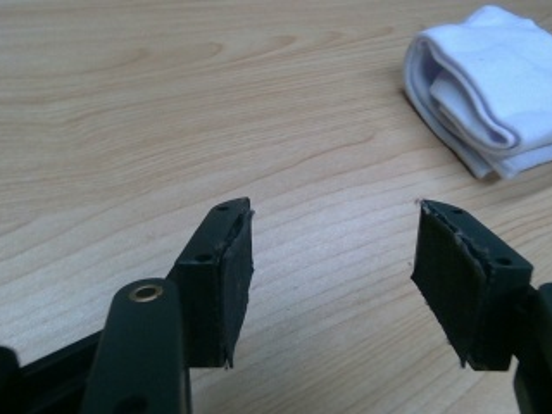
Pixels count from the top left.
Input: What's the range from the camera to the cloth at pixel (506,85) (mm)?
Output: About 181 mm
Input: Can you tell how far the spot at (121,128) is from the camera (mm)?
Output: About 172 mm
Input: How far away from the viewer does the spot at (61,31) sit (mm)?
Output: About 206 mm
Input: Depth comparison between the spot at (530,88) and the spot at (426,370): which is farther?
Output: The spot at (530,88)
